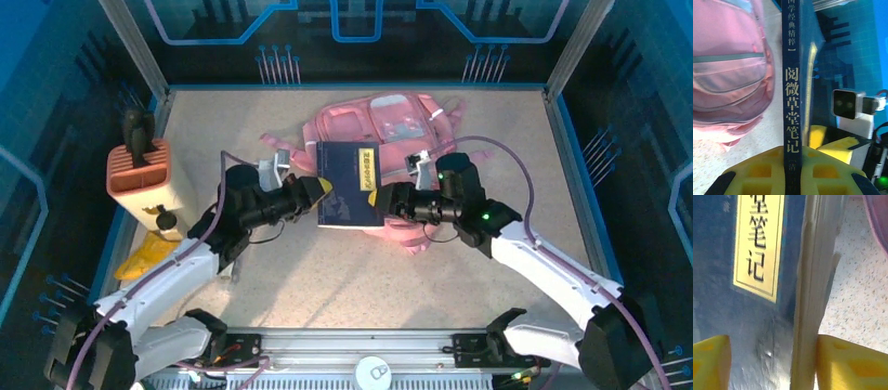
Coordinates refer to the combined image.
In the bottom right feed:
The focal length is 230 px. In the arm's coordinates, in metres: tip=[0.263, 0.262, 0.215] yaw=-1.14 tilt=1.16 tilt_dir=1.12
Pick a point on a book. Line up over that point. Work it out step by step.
Book: pixel (710, 208)
Going straight down, the gripper lands at: (772, 346)
Gap right in the picture ≈ -0.021 m
Gap up in the picture ≈ 0.068 m
Picture right, in the arm's axes = (cos(yaw), sin(yaw)) = (cos(-1.14), sin(-1.14)) = (0.418, -0.909)
Picture up, in the arm's axes = (-sin(yaw), cos(yaw)) = (0.909, 0.418)
Move = gap right · picture right + gap up · picture up = -0.021 · (0.418, -0.909) + 0.068 · (0.909, 0.418) = (0.053, 0.048) m
New position = tip + move = (0.263, 0.262) + (0.053, 0.048) = (0.316, 0.310) m
Length of the move = √(0.053² + 0.048²) = 0.072 m
Lined up before the move (within 0.02 m)? 0.072 ≥ 0.02, so no
